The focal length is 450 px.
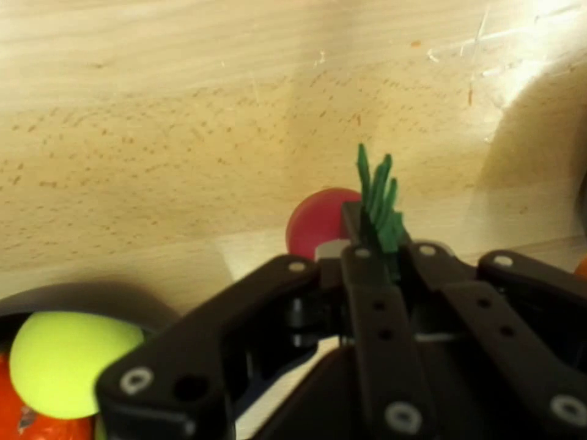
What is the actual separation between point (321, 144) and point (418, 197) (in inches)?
2.64

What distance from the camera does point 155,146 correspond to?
253 mm

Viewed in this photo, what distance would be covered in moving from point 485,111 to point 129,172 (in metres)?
0.206

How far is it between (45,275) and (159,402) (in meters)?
0.232

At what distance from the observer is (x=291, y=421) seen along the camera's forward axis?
74 mm

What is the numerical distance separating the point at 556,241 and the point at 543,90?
0.319 ft

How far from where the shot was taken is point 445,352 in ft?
0.293

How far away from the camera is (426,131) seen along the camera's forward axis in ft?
0.845

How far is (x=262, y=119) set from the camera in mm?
253

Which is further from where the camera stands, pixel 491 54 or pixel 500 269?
pixel 491 54

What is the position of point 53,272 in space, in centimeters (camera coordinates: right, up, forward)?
(-14.2, -3.2, 27.1)

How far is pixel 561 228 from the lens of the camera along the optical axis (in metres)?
0.282

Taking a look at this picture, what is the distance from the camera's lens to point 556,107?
0.843ft

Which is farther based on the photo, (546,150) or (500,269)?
(546,150)

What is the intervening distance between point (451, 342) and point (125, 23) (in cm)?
22.3

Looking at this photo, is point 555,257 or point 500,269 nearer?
point 500,269

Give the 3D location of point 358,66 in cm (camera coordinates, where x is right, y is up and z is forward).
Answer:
(3.5, 8.3, 24.3)

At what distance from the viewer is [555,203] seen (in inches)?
10.87

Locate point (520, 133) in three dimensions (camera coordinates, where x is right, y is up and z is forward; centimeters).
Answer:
(13.3, 5.1, 26.1)

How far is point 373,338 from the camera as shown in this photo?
8.4 centimetres
